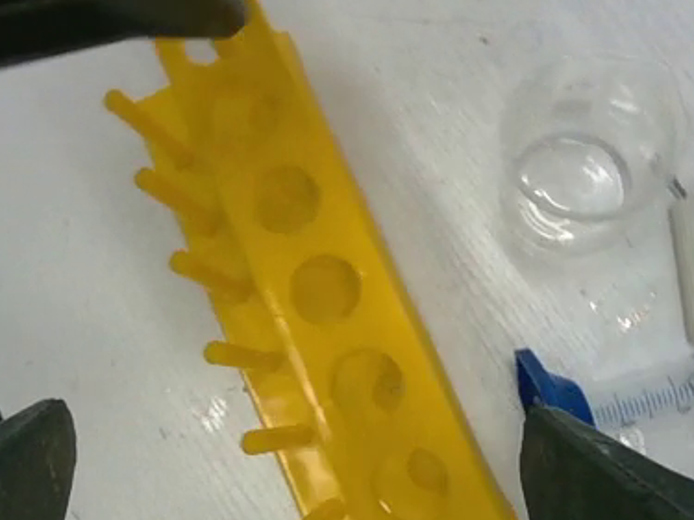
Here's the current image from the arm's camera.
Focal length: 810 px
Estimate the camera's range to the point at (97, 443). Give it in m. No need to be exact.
Approx. 0.35m
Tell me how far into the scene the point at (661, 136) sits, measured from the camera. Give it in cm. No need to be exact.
Approx. 33cm
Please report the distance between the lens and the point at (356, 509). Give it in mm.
Approx. 233mm
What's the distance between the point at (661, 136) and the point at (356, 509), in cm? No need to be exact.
Approx. 20cm
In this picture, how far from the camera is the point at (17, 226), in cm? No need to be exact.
Approx. 37cm
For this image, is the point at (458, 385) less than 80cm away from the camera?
Yes
